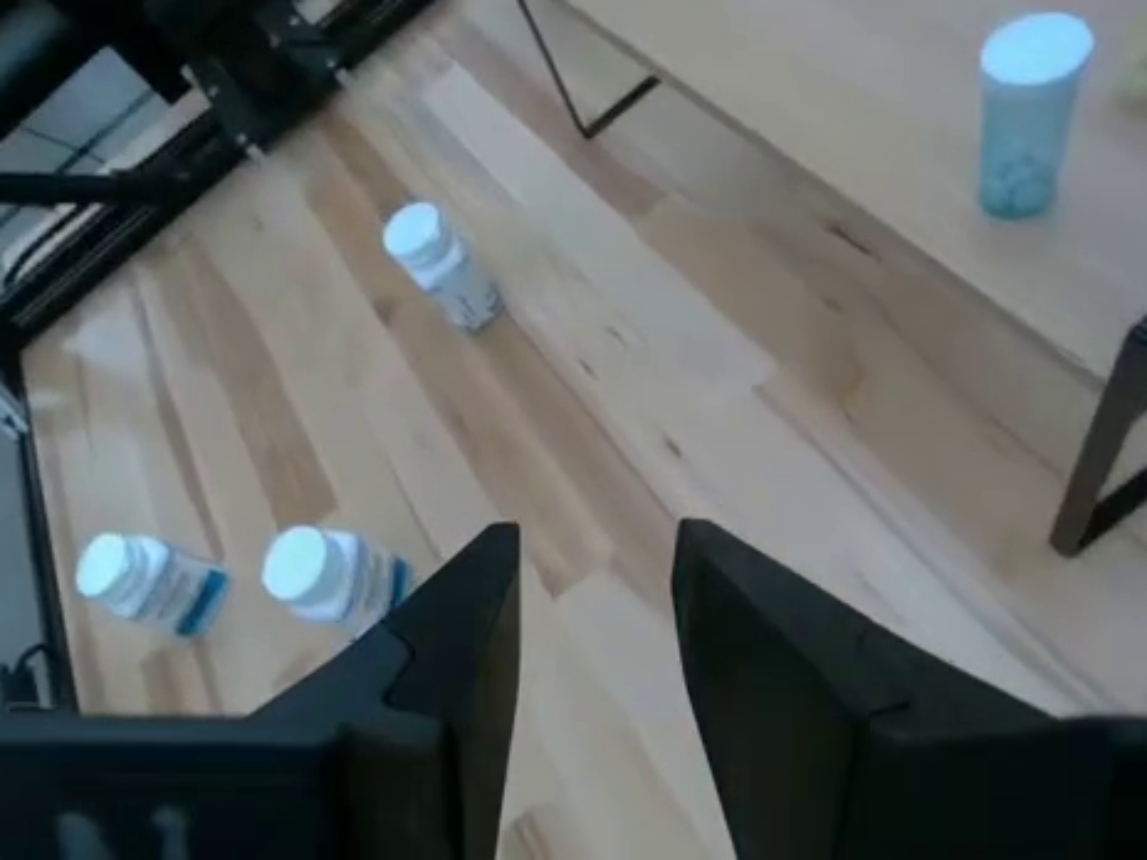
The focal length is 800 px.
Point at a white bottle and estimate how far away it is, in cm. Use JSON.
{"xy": [423, 243], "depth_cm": 47.7}
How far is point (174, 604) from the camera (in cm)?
49.8
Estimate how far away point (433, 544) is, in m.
0.480
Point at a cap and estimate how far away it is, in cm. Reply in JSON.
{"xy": [302, 564], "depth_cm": 40.8}
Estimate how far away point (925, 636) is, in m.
0.352
